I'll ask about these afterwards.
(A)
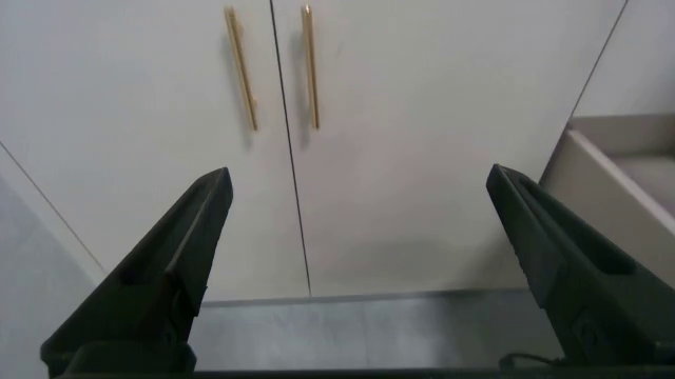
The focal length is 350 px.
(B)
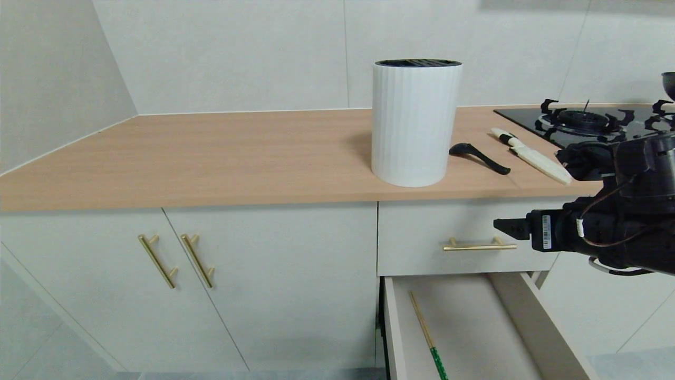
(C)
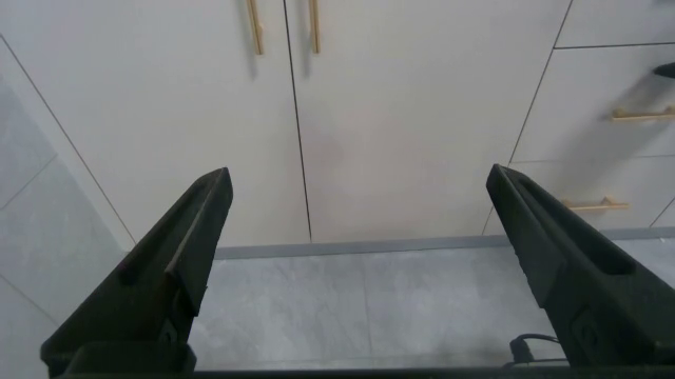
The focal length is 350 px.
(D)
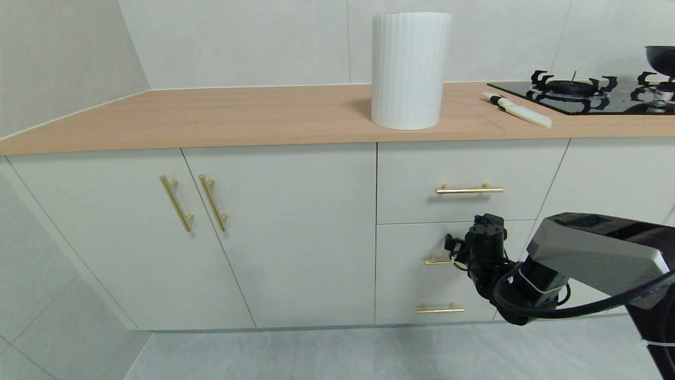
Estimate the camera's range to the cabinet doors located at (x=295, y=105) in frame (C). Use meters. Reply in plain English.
Its depth is about 0.566 m.
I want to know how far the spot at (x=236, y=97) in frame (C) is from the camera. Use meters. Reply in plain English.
Around 0.546 m.
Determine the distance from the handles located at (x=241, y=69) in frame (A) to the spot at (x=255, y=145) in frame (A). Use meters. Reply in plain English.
My estimate is 0.128 m.
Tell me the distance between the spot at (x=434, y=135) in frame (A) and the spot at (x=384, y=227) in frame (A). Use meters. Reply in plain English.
I get 0.198 m.
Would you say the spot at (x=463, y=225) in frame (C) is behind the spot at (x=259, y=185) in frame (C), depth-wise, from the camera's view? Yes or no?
Yes
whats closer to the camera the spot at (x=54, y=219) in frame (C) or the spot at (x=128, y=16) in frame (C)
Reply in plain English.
The spot at (x=128, y=16) in frame (C), I think.
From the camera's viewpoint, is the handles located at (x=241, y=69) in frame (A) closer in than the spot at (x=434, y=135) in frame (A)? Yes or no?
Yes
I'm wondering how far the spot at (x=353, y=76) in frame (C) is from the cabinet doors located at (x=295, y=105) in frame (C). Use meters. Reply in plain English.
roughly 0.105 m
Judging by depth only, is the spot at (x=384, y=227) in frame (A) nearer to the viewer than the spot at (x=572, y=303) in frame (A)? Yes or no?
No
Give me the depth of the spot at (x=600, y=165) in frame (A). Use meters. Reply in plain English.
Looks like 0.468 m.
